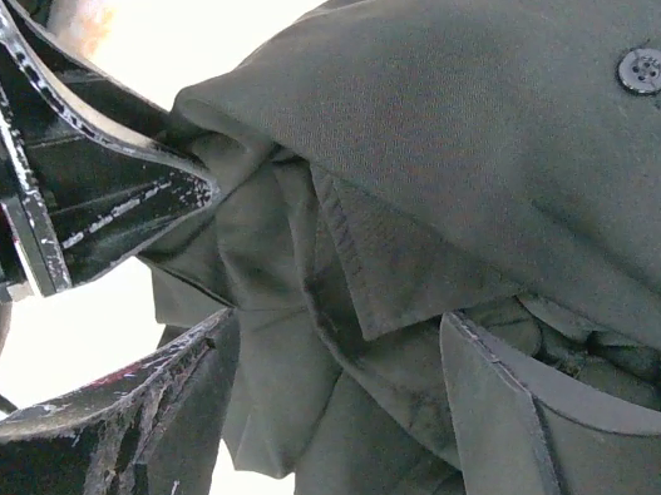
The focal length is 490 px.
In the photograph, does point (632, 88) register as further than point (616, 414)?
Yes

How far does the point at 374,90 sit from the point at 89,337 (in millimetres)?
238

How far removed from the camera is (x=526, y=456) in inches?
3.15

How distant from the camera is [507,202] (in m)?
0.13

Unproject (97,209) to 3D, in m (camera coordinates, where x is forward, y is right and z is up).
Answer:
(0.175, -0.081, 0.013)

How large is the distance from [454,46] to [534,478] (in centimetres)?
10.5

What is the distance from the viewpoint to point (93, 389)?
0.09 m

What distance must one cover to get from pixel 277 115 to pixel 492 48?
60 millimetres

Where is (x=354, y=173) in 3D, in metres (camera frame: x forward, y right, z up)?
(0.131, 0.006, 0.020)

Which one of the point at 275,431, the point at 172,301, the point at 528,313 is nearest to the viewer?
the point at 528,313

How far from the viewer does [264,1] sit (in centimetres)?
27.3

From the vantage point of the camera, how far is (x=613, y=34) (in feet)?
0.42

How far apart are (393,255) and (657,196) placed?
0.08m

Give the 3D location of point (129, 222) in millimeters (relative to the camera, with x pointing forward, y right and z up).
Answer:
(185, -74, 9)

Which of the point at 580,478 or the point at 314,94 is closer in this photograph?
the point at 580,478

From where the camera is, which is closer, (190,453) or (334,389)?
(190,453)

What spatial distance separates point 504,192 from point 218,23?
216mm

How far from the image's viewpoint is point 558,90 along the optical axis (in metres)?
0.12

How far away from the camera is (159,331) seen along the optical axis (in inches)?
10.98

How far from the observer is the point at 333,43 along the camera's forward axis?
0.450 feet

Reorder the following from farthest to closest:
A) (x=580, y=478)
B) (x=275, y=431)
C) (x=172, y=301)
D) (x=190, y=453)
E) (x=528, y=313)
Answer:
(x=172, y=301) > (x=275, y=431) > (x=528, y=313) > (x=190, y=453) > (x=580, y=478)

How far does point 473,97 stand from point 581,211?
4.1 cm

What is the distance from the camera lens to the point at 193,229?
22.5cm
